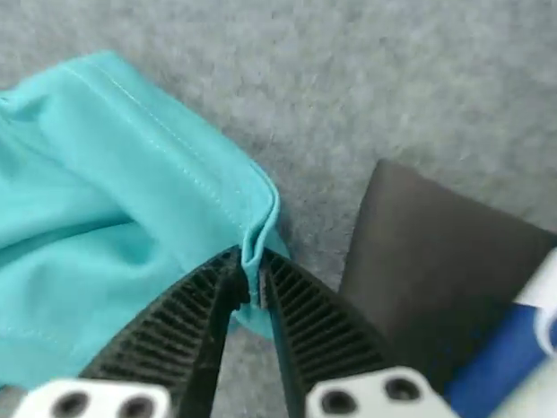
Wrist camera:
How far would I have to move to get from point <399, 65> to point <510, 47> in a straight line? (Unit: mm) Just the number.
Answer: 42
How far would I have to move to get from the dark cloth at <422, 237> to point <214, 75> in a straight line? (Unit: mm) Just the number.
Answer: 89
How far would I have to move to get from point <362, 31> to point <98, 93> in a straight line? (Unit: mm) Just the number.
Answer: 94
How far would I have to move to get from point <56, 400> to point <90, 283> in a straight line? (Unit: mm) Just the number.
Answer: 71
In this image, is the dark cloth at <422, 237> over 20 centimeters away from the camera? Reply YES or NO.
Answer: NO.
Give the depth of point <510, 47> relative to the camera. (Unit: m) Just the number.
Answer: 0.151
